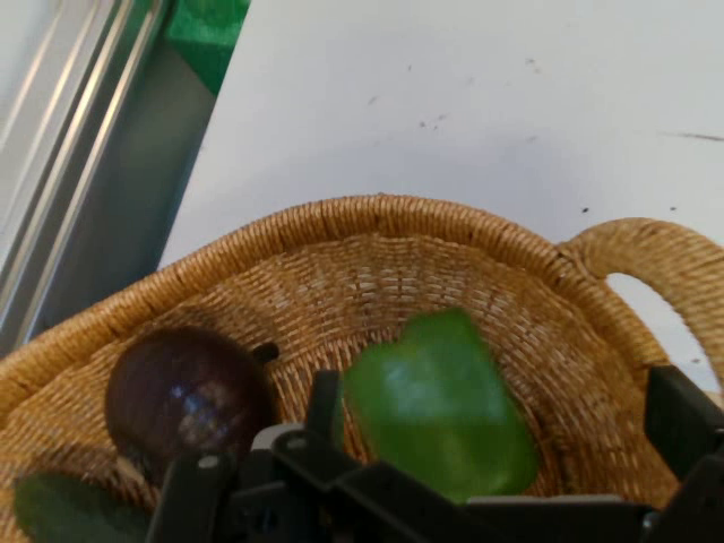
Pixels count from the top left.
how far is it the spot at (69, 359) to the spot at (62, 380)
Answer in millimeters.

Around 17 millimeters.

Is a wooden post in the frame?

Nope.

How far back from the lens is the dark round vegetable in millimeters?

Around 288 millimeters.

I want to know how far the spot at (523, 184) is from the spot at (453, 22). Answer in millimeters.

Around 124 millimeters.

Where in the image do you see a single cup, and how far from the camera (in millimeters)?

I can't tell, because I don't see any single cup.

